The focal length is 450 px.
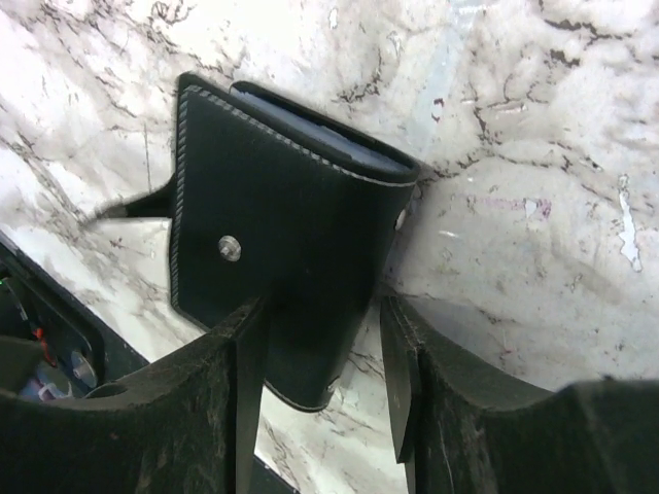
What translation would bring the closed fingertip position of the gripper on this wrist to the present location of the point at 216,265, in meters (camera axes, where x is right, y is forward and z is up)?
(-0.039, 0.009, 0.013)

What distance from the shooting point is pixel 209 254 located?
157 millimetres

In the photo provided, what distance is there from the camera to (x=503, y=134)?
4.38 inches

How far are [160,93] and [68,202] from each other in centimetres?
12.4

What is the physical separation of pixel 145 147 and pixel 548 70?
0.546 feet

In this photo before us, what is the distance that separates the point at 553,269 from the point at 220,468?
94mm

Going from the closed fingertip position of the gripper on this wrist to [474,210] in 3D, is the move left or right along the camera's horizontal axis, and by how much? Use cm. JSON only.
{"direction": "right", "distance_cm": 4.1}

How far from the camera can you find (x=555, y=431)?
0.039m

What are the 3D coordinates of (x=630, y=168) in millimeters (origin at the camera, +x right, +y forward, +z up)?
(68, 97, 18)

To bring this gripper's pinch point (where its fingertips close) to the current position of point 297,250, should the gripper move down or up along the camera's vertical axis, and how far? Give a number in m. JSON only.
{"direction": "up", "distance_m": 0.018}

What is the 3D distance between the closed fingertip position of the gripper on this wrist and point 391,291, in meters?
0.022

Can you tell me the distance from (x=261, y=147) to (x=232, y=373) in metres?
0.063

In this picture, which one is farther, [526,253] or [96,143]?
[96,143]

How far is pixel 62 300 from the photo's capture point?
331mm

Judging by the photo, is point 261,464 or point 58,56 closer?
point 58,56

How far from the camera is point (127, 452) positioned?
5.3cm

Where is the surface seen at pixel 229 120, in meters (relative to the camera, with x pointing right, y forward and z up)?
(-0.029, 0.129, 0.036)

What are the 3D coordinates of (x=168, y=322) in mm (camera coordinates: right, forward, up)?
(-88, 248, -42)

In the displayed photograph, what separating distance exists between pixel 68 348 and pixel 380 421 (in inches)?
10.55

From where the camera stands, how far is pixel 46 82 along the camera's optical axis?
0.231 m

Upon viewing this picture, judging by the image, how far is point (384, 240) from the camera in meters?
0.130

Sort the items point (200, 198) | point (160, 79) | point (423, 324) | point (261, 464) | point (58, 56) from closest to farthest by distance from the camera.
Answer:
1. point (423, 324)
2. point (200, 198)
3. point (160, 79)
4. point (58, 56)
5. point (261, 464)

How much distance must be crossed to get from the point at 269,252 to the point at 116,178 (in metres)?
0.123

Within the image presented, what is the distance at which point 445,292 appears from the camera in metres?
0.138

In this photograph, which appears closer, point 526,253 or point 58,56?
point 526,253

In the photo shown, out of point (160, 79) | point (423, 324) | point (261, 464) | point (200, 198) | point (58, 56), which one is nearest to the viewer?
point (423, 324)

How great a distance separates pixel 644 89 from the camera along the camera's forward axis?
9.1 centimetres
